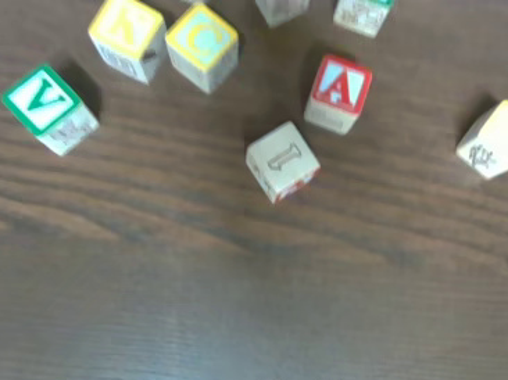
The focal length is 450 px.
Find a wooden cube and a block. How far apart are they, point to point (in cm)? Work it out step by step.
Wooden cube: at (342, 83), depth ≈ 25.2 cm
Block: at (49, 110), depth ≈ 23.2 cm
Offset across the image ≈ 15.5 cm
Depth offset = 25.2 - 23.2 = 2.0 cm
Straight-line distance = √(offset across the image² + depth offset²) = √(15.5² + 2.0²) = 15.6 cm
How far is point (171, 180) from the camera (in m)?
0.266
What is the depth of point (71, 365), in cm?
25.1
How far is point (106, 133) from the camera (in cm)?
26.4
